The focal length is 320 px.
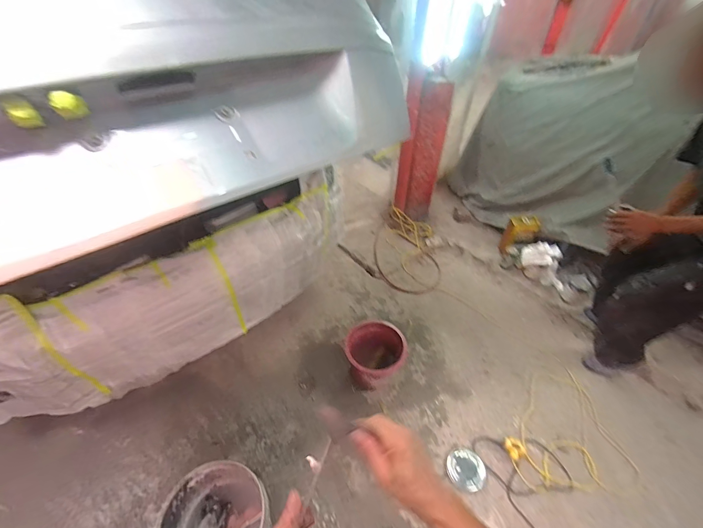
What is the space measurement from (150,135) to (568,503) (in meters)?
1.77

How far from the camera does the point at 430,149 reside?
196.4 cm

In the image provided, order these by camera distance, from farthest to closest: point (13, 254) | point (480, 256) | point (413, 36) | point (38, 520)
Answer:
point (480, 256) > point (413, 36) > point (38, 520) > point (13, 254)

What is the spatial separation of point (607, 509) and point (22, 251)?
1.92 m

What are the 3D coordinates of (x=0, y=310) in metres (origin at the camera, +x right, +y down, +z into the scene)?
(-0.971, 0.127, 0.896)

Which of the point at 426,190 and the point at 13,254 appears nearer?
the point at 13,254

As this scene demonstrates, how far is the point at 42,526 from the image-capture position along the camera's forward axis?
109.8cm

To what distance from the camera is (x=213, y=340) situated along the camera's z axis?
1414mm

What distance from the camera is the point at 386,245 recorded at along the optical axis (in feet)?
7.01

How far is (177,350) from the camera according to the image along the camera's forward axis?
4.266 ft

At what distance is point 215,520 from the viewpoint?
1018 millimetres

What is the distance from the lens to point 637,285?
1.35 metres

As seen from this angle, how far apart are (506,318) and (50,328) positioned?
1983 millimetres

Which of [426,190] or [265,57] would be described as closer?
[265,57]

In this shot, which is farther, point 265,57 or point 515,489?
point 515,489

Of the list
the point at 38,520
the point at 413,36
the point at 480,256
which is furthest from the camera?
the point at 480,256

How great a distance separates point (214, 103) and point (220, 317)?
3.085ft

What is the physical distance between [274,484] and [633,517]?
1.39 meters

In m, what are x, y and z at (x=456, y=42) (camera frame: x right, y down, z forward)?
(0.506, -1.064, 1.557)

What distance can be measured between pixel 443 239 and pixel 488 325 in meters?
0.67

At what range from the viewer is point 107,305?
41.78 inches

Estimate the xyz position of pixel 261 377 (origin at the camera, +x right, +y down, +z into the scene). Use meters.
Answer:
(-0.419, 0.532, 1.516)

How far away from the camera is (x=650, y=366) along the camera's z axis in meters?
1.67
